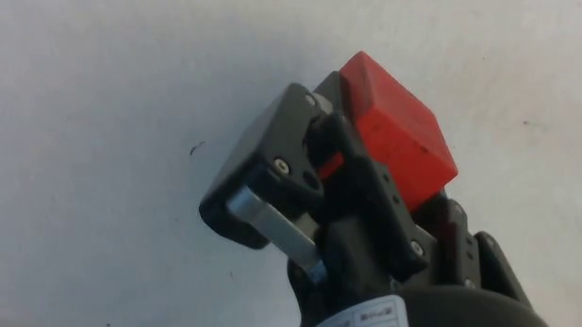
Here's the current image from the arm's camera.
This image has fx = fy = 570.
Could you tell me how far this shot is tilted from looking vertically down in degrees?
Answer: 33 deg
